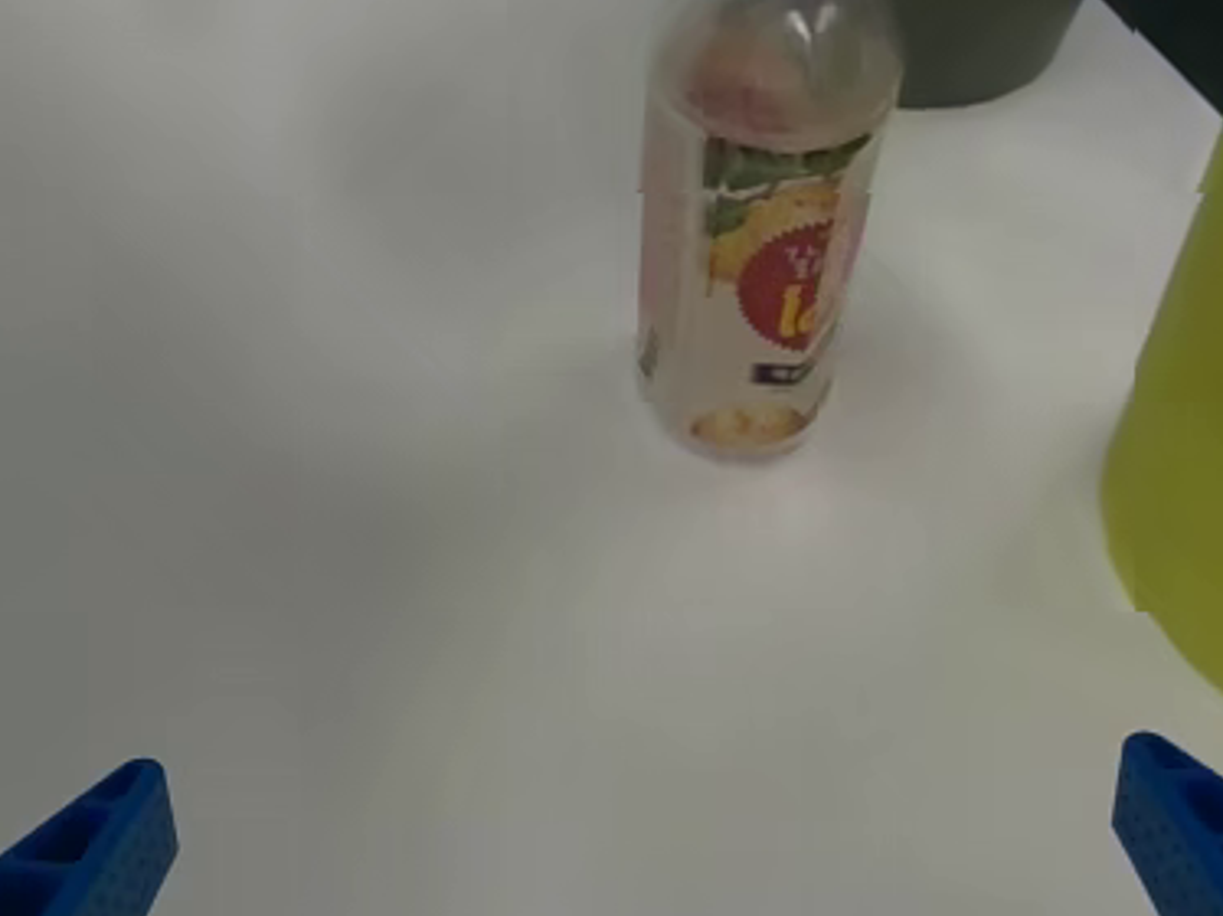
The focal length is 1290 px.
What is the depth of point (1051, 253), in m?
0.50
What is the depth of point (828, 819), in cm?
36.8
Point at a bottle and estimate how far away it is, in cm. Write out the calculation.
Location: (770, 93)
Edge pixels: (647, 97), (877, 150)
Apparent size = sqrt((877 - 647)^2 + (150 - 97)^2) = 236 px
Actual size ≈ 6.2 cm
Distance from the camera = focal length * actual size / apparent size = 1290 * 6.2 / 236 = 33.9 cm
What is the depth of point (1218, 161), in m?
0.34
